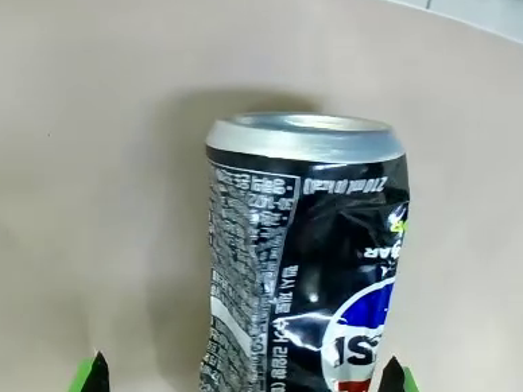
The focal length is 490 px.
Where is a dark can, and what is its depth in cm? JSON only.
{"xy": [295, 315], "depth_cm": 12.2}
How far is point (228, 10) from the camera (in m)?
0.130
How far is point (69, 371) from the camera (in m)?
0.159
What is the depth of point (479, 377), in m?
0.221
